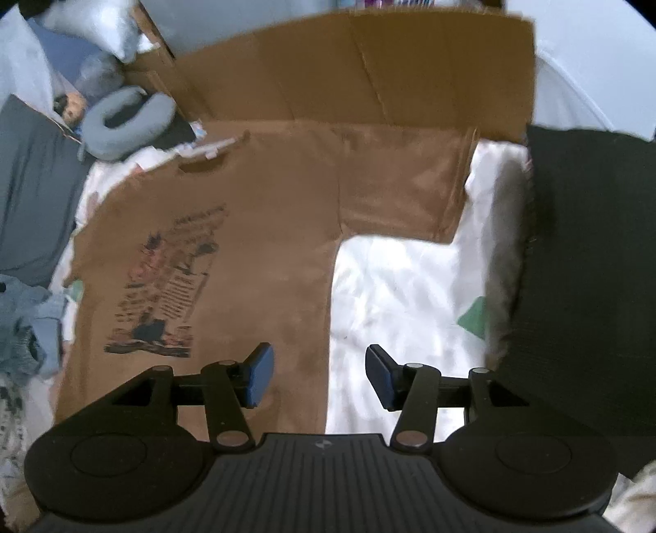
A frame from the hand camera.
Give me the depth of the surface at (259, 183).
44.0cm
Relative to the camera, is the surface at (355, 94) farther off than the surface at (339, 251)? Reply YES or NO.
YES
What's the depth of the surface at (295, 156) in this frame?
44.4cm
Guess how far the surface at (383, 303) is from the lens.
29.2cm
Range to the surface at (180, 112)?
72.0cm
